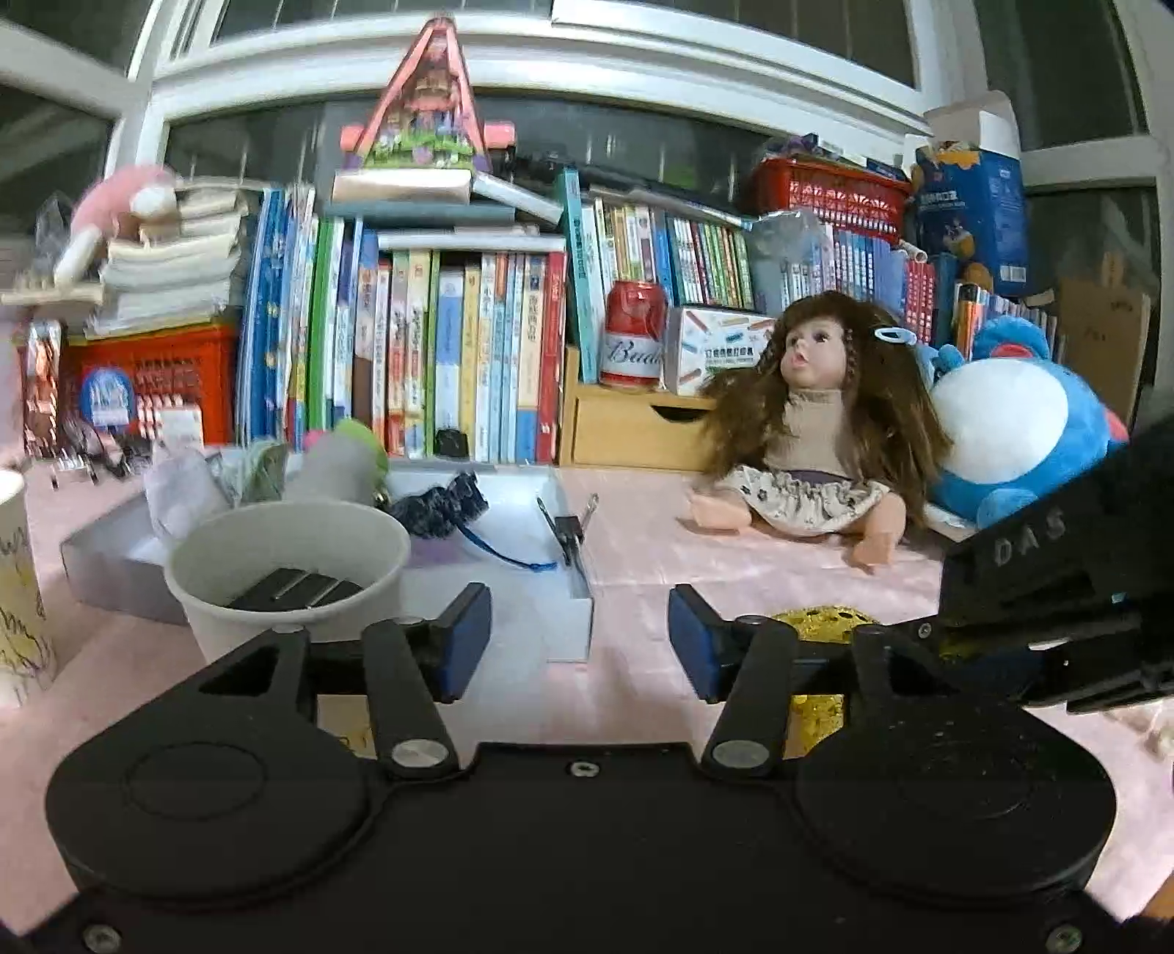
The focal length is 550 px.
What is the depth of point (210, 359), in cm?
46.8
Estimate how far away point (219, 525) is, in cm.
14.6
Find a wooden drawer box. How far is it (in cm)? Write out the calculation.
Position in the image: (609, 428)
Opposite edges: (563, 406), (702, 419)
Apparent size = √((702 - 563)² + (419 - 406)²) = 140 px
Physical size ≈ 15.0 cm
Depth = focal length · physical size / apparent size = 550 · 15.0 / 140 = 58.9 cm
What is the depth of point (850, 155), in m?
0.571
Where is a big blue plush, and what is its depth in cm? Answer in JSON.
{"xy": [1025, 425], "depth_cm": 31.3}
